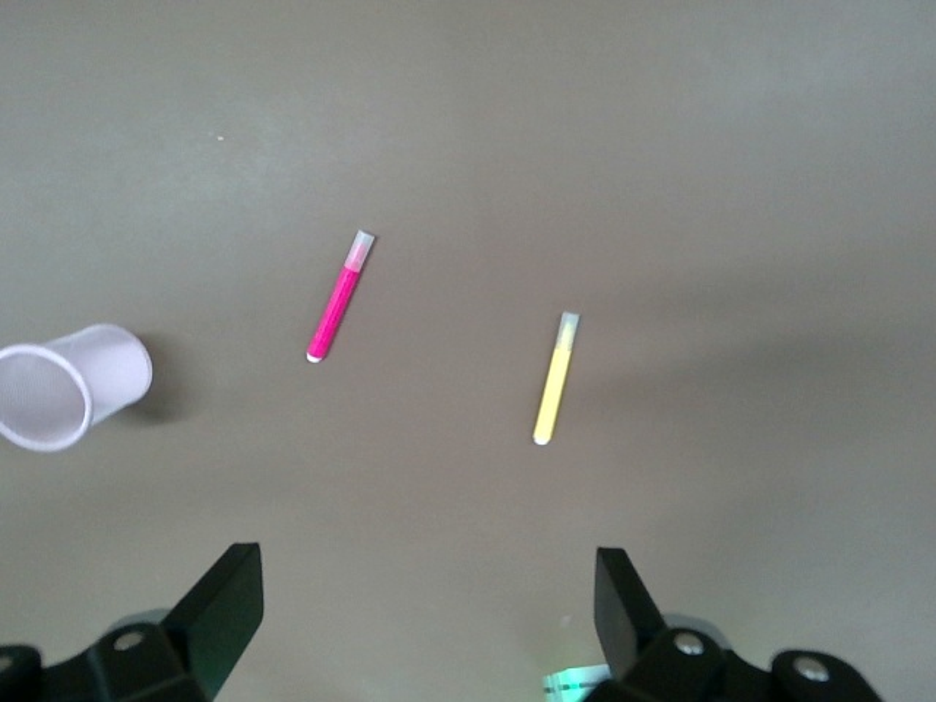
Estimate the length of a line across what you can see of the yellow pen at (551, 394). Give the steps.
Physical size ~ 13.5 cm
Endpoints: (540, 445), (571, 313)
Apparent size = sqrt((571 - 540)**2 + (445 - 313)**2) = 136 px
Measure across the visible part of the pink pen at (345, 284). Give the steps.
Physical size ~ 13.6 cm
Endpoints: (312, 362), (368, 233)
Apparent size = sqrt((368 - 312)**2 + (362 - 233)**2) = 141 px
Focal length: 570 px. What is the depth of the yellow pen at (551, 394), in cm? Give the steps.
Distance from the camera = focal length * physical size / apparent size = 570 * 13.5 / 136 = 56.6 cm
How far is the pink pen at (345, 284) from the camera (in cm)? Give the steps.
Distance from the camera = focal length * physical size / apparent size = 570 * 13.6 / 141 = 55.0 cm
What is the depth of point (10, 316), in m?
0.548
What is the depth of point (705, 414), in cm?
56.0
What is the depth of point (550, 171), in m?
0.504
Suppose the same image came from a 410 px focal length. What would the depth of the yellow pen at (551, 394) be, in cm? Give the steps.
Distance from the camera = focal length * physical size / apparent size = 410 * 13.5 / 136 = 40.7 cm
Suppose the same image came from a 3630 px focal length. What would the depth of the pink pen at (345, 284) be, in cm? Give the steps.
Distance from the camera = focal length * physical size / apparent size = 3630 * 13.6 / 141 = 350.1 cm
